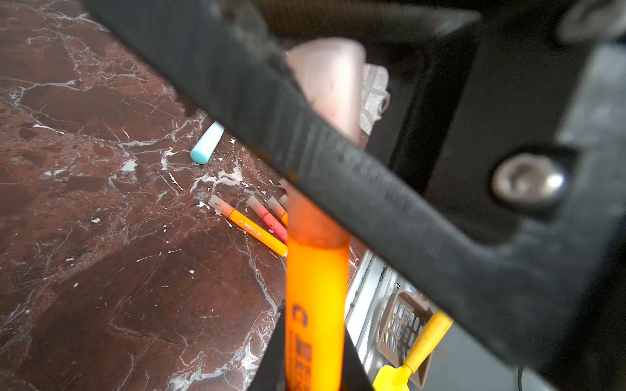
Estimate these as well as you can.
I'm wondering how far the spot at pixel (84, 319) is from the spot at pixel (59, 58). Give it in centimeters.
35.7 centimeters
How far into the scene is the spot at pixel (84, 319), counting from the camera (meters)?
0.201 meters
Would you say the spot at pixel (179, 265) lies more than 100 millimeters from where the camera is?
yes
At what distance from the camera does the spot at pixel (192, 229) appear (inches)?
11.3 inches
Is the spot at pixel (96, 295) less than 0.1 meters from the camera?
no
